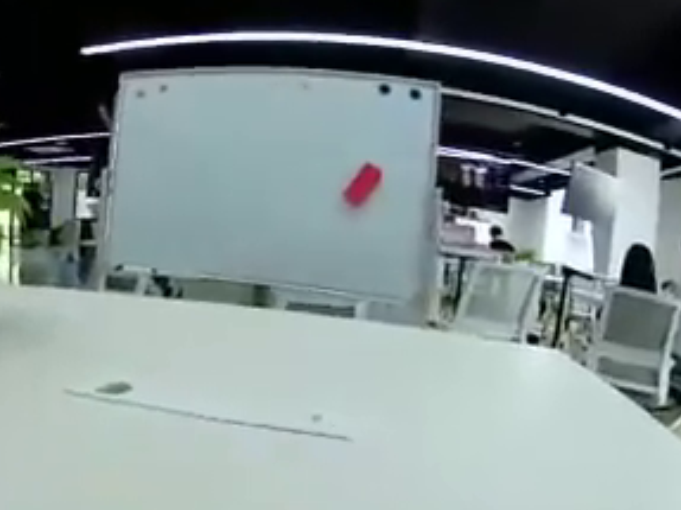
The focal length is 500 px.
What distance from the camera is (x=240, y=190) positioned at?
1314 millimetres

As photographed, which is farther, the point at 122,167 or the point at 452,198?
the point at 452,198

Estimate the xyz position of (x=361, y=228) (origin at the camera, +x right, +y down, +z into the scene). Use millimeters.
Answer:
(56, -68, 1291)

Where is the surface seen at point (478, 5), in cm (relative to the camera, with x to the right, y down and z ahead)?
(103.3, -176.9, 312.0)

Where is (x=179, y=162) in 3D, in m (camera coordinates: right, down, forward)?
(-0.432, -0.268, 1.323)

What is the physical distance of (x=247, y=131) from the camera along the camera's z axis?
1.308 m

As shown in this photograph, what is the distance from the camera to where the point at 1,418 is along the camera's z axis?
0.353 meters

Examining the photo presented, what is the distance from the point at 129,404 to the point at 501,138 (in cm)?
605.3

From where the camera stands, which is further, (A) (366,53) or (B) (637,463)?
(A) (366,53)

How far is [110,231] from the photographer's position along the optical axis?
52.66 inches

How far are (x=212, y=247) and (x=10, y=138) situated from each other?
4.507m

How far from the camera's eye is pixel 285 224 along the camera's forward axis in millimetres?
1307

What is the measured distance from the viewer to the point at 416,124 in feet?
4.185

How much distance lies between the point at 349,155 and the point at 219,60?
3.732m

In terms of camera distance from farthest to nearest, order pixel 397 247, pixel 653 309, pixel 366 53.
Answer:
1. pixel 366 53
2. pixel 653 309
3. pixel 397 247

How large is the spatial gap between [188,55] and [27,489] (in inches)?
185.96

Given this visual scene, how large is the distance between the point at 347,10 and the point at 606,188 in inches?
87.17

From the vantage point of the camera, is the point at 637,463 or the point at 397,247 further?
the point at 397,247

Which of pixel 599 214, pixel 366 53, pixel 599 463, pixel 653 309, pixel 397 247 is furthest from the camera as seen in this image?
pixel 366 53

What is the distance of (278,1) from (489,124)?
328.9cm

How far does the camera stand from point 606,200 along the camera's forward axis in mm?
3268

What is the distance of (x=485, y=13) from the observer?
3.214m

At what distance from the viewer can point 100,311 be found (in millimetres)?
850
